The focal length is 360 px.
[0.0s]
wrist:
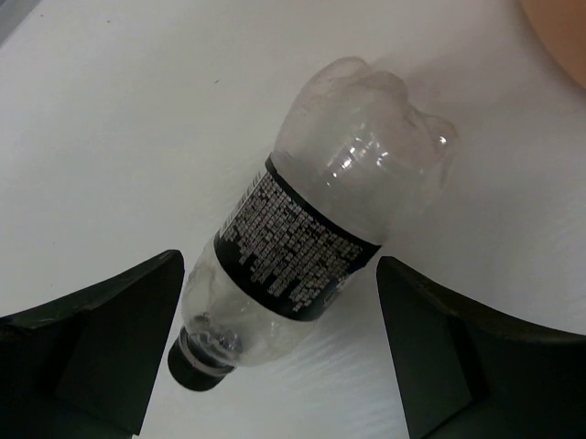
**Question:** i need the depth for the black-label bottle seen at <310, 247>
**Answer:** 0.119 meters

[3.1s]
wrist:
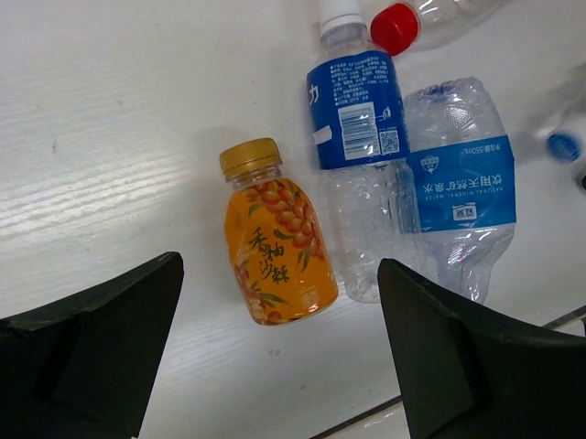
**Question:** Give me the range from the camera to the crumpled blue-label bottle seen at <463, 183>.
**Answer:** 0.257 meters

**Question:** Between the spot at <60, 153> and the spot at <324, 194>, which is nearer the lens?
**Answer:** the spot at <60, 153>

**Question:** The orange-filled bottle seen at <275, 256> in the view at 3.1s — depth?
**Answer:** 0.217 meters

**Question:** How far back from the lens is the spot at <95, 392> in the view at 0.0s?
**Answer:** 0.086 meters

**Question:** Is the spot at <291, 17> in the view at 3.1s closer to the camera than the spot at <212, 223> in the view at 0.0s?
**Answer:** nope

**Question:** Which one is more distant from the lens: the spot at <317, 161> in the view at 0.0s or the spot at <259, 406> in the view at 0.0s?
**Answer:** the spot at <259, 406> in the view at 0.0s

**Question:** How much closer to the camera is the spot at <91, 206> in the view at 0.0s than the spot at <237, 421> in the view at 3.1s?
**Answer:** 0.064 meters

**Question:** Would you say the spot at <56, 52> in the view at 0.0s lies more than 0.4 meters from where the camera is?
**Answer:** nope

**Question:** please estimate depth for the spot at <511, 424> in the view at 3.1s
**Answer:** 0.064 meters

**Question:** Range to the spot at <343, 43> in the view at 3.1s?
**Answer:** 0.237 meters

